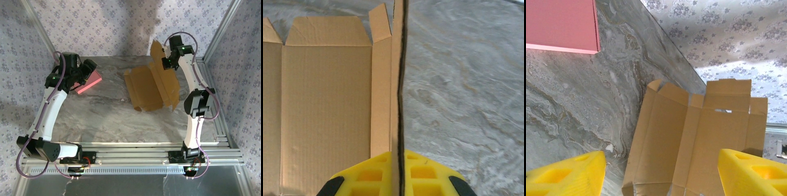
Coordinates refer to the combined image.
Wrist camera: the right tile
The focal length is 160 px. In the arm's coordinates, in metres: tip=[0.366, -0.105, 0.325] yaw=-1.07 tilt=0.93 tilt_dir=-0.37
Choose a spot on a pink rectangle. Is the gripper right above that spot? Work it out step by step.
Pink rectangle: at (560, 24)
Where the gripper would land: (548, 127)
Error right in the image ≈ 0.001 m
Error up in the image ≈ 0.198 m
Image right, in the arm's axes = (cos(yaw), sin(yaw)) = (cos(-1.07), sin(-1.07)) = (0.480, -0.877)
Image up, in the arm's axes = (-sin(yaw), cos(yaw)) = (0.877, 0.480)
Move = error right × image right + error up × image up = 0.001 × (0.480, -0.877) + 0.198 × (0.877, 0.480) = (0.174, 0.094) m
Goal = tip + move = (0.366, -0.105) + (0.174, 0.094) = (0.540, -0.011) m
Distance to move = √(0.174² + 0.094²) = 0.198 m
Lined up (within 0.02 m)? 0.198 ≥ 0.02, so no
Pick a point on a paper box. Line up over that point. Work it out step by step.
Paper box: at (697, 139)
Where the gripper would land: (548, 127)
Error right in the image ≈ 0.380 m
Error up in the image ≈ -0.054 m
Image right, in the arm's axes = (cos(yaw), sin(yaw)) = (cos(-1.07), sin(-1.07)) = (0.480, -0.877)
Image up, in the arm's axes = (-sin(yaw), cos(yaw)) = (0.877, 0.480)
Move = error right × image right + error up × image up = 0.380 × (0.480, -0.877) + (-0.054) × (0.877, 0.480) = (0.135, -0.359) m
Goal = tip + move = (0.366, -0.105) + (0.135, -0.359) = (0.501, -0.464) m
Distance to move = √(0.135² + (-0.359)²) = 0.384 m
Already lined up (within 0.02 m)? 0.384 ≥ 0.02, so no
